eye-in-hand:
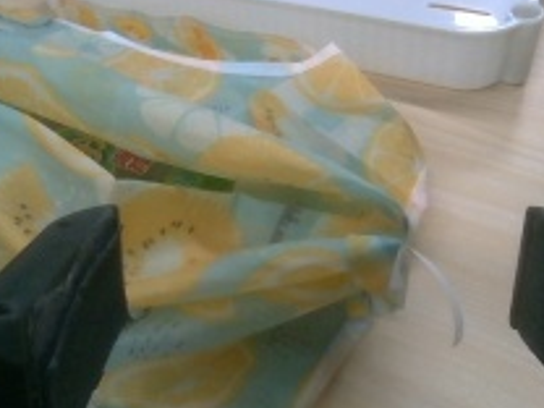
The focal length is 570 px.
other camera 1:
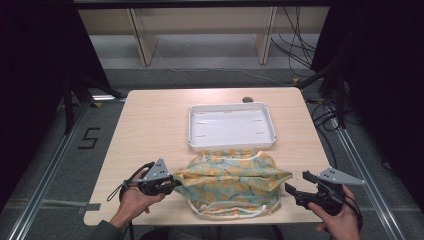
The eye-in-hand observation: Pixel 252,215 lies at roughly 16.2 centimeters from the camera.
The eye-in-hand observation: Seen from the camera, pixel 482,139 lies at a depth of 26.5 centimeters.
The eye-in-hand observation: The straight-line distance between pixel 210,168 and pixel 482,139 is 15.9 centimeters.
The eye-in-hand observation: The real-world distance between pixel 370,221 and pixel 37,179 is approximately 9.5 centimeters.
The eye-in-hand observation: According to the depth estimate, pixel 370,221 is 16.0 centimeters from the camera.
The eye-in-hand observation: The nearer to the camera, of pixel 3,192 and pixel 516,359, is pixel 3,192.
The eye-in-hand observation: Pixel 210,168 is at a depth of 15.7 centimeters.
